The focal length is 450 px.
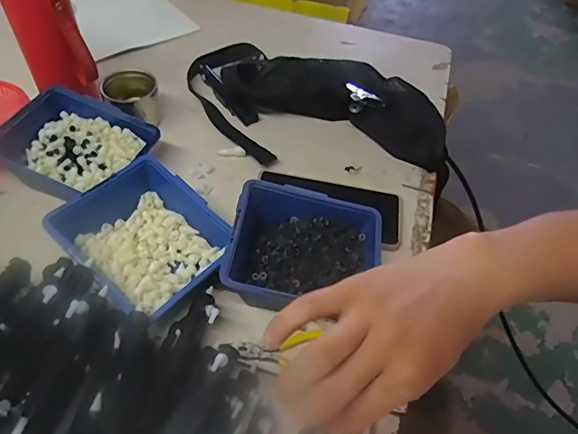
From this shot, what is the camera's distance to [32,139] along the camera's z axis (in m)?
0.479

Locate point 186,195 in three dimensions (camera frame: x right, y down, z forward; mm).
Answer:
(-101, -21, 436)

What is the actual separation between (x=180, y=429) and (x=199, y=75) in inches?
17.65

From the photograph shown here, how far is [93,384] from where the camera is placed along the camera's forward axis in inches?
12.60

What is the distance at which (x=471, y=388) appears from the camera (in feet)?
3.610

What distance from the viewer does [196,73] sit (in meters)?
0.607

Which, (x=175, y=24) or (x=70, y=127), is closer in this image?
(x=70, y=127)

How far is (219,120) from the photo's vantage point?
57.5 cm

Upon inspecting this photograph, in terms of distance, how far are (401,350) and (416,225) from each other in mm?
295

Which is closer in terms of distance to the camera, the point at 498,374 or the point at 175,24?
the point at 175,24

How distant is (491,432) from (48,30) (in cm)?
117.0

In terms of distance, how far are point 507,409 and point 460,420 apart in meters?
0.114

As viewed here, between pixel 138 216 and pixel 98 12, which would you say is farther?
pixel 98 12

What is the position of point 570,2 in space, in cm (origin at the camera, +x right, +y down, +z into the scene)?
(135.7, -103.6, 215.0)

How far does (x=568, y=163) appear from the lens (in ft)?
5.170

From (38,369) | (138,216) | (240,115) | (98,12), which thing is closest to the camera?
(38,369)

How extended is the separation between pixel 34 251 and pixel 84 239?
0.047 metres

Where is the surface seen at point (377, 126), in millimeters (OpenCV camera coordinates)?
(108, -111, 547)

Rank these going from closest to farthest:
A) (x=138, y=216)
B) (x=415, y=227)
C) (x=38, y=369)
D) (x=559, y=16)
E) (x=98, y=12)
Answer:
1. (x=38, y=369)
2. (x=138, y=216)
3. (x=415, y=227)
4. (x=98, y=12)
5. (x=559, y=16)

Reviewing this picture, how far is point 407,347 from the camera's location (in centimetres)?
22.1

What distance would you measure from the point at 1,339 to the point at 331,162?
0.376 m

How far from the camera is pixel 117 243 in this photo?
423mm

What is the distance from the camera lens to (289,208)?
17.55 inches
